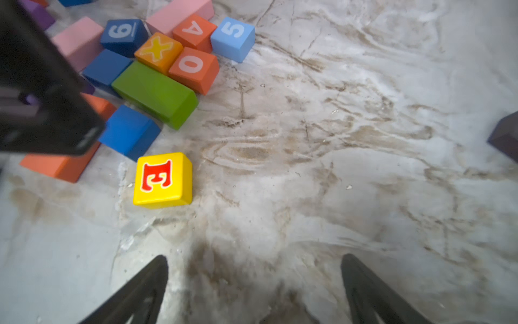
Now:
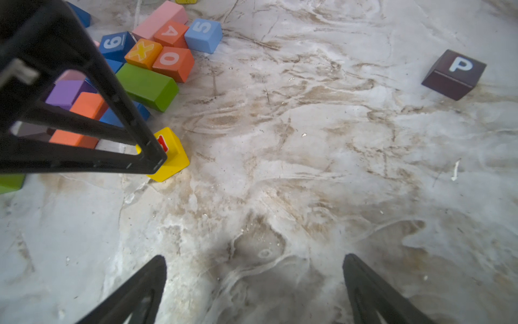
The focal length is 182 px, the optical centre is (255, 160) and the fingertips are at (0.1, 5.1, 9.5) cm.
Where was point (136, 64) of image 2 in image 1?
[148, 65]
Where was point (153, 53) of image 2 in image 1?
[171, 55]
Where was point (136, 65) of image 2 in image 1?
[148, 66]
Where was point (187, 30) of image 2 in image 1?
[214, 30]
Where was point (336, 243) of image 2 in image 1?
out of view
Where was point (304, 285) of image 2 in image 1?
out of view
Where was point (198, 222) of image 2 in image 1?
[214, 289]
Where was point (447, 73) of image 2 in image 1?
out of view
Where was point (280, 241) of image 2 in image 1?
out of view
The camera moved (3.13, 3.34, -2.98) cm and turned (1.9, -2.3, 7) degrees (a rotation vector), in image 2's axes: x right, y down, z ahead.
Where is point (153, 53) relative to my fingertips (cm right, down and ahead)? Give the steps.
Match in image 1: (171, 55)
Lens distortion: small, but non-square pixels can throw off triangulation
Depth ≈ 18.3 cm
Right of the camera ≈ -10.2 cm
Down from the camera ≈ -10.0 cm
Offset = (right, down, depth) − fingertips = (-10.2, -10.0, 18.3) − (0.1, 5.1, 9.5) = (-10.3, -15.1, 8.8) cm
If I closed now, would that point be between the fingertips? no
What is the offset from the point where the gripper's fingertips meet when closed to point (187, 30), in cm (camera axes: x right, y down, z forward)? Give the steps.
Match in image 1: (214, 30)
Lens distortion: small
Corrected for the turn = (214, 30) rotated by (-1.9, 2.3, -7) degrees = (208, 45)
Shift in x = 208 − 187 = 21 px
Pixels from centre = 208 − 255 = -47 px
Depth = (focal length × move right − pixels from centre × move ahead) / shift = (182 × 3.13 − (-47) × (-2.98)) / 21 = (569.66 − 140.06) / 21 = 429.6 / 21 = 20.5 cm
Right of the camera ≈ -7.6 cm
Down from the camera ≈ -13.7 cm
Offset = (right, down, depth) − fingertips = (-7.6, -13.7, 20.5) − (0.1, 5.1, 9.5) = (-7.7, -18.8, 11.0) cm
If I closed now, would that point be between the fingertips? no
